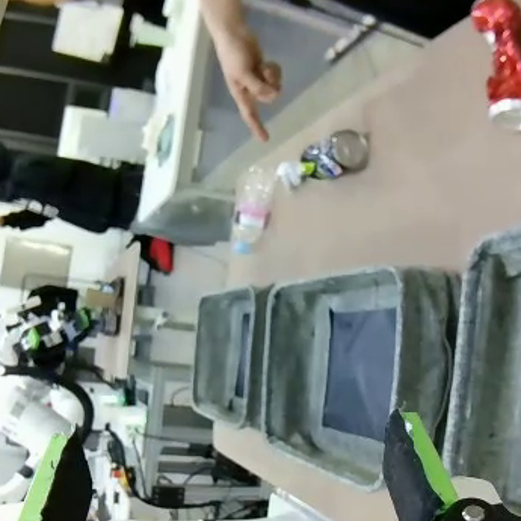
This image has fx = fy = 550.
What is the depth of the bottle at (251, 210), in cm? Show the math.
Real size ≈ 16.7 cm
Endpoints: (243, 253), (260, 167)
Size in the image = √((260 − 243)² + (253 − 167)²) = 88 px
Distance = focal length × real size ÷ size in the image = 550 × 16.7 ÷ 88 = 104.4 cm
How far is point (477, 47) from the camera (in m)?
0.508
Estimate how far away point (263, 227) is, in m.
1.025
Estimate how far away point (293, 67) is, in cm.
339.7
